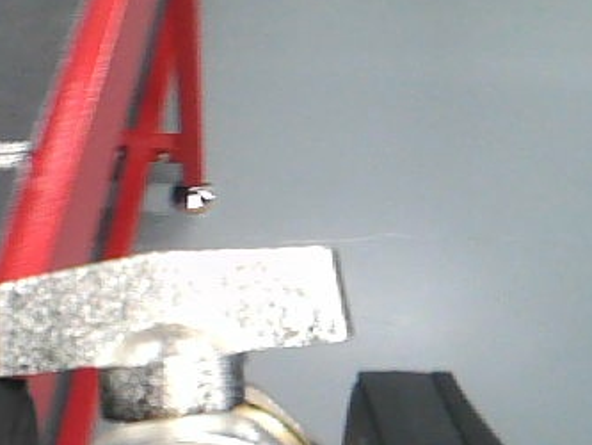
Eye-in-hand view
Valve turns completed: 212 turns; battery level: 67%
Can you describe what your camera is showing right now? A speckled, silvery metal handle sits on a round stem in the foreground, with a dark gripper part at the bottom edge. Behind it on the left is a red frame with a shiny caster or foot. The rest of the view is mostly a smooth, plain grey surface.
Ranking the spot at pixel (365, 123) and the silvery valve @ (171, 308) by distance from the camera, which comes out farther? The spot at pixel (365, 123).
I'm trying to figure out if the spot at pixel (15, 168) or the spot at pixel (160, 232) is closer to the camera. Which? The spot at pixel (15, 168).
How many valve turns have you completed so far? I have completed 212 valve turns so far.
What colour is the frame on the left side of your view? Red.
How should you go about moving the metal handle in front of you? Grip it firmly and turn it slowly around its stem.
